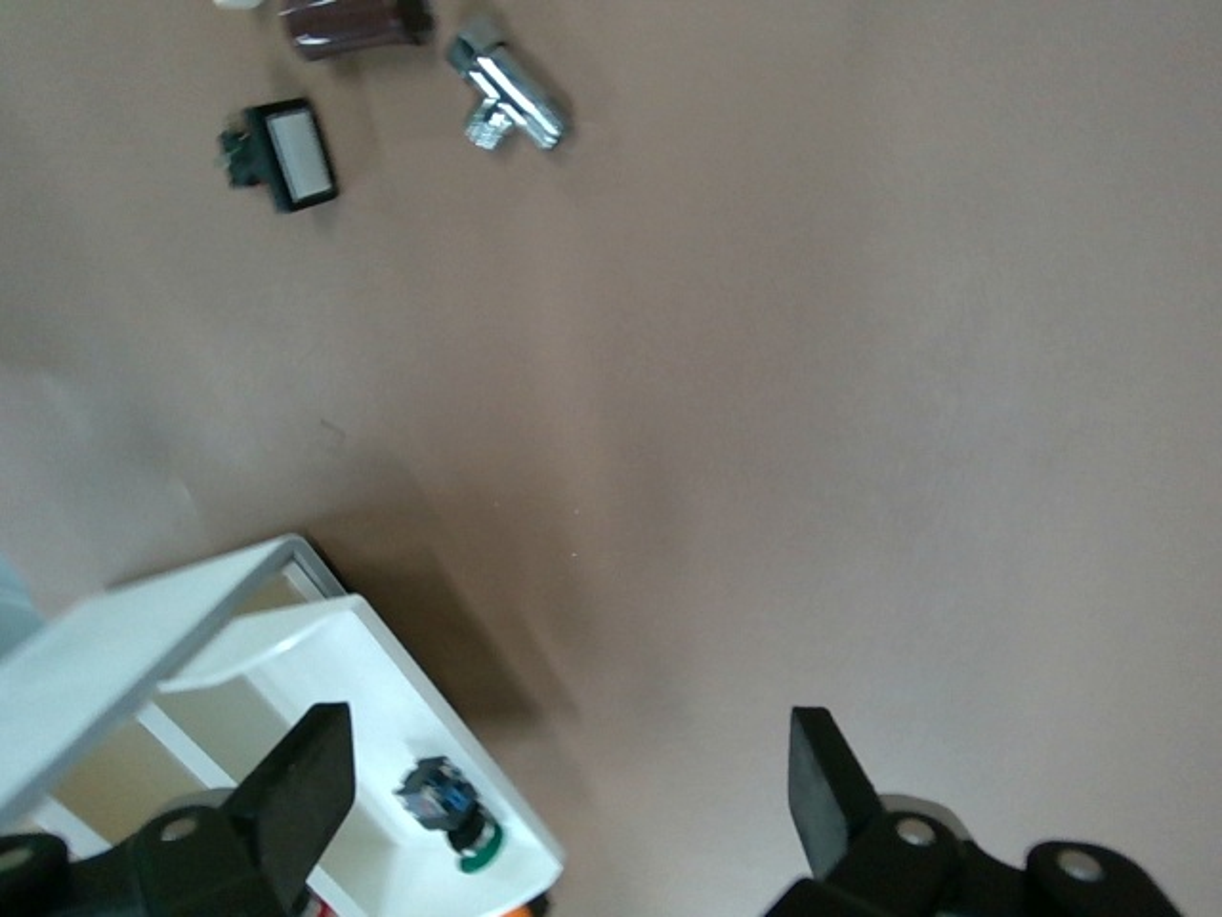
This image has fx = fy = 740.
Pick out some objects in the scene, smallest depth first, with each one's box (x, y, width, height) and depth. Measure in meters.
silver metal pipe fitting: [447, 17, 122, 134]; 0.318 m
black rectangular electronic component: [220, 97, 118, 115]; 0.364 m

